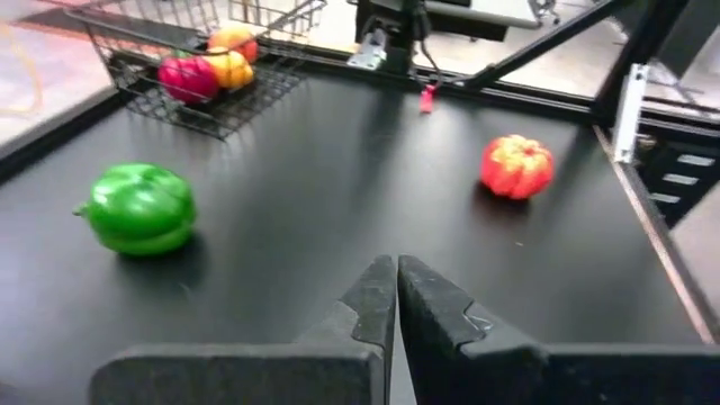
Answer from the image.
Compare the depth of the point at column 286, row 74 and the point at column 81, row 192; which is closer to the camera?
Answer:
The point at column 81, row 192 sits closer.
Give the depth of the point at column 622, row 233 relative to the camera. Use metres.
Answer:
Maybe 0.411 m.
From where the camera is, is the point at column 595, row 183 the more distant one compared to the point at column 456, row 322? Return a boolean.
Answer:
True
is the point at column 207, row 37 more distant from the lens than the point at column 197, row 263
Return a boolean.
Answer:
True
